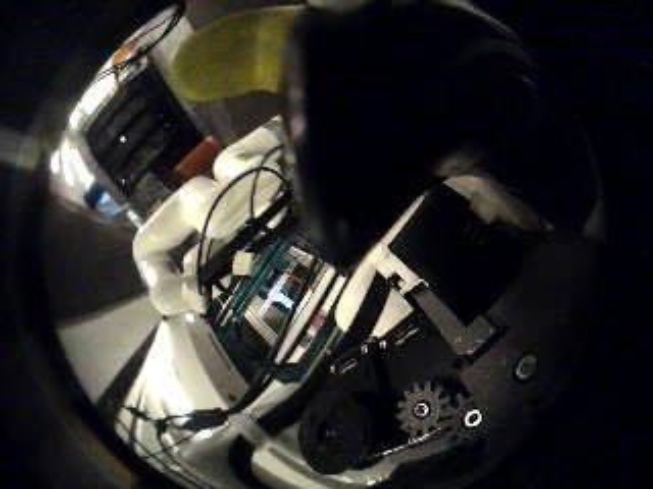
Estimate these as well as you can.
Q1. Determine whether the surface at (252,324) or the surface at (207,272) is closer to the camera. Reply in plain English.
A1. Looks like the surface at (207,272).

Q2. Estimate depth: the surface at (231,202). Measure in m. Reply in plain English.
A2. Around 0.243 m.

Q3. Depth to the surface at (278,127), please. Measure in m. Reply in plain English.
A3. Roughly 0.323 m.

Q4. Along the viewing direction, how far away is the surface at (239,367)? Measure in m. Reply in plain English.
A4. Its depth is about 3.451 m.

Q5. whats closer to the camera the surface at (239,369) or the surface at (223,176)
Reply in plain English.
A5. Closer: the surface at (223,176)

Q6. If you stretched a string from the surface at (239,369) straight to the surface at (252,324), how long would it be? Measure in m. Reply in plain English.
A6. 1.567 m

Q7. Distance, the surface at (278,127) to the surface at (239,367)? Measure in m. Reply in plain English.
A7. About 5.717 m, straight-line.

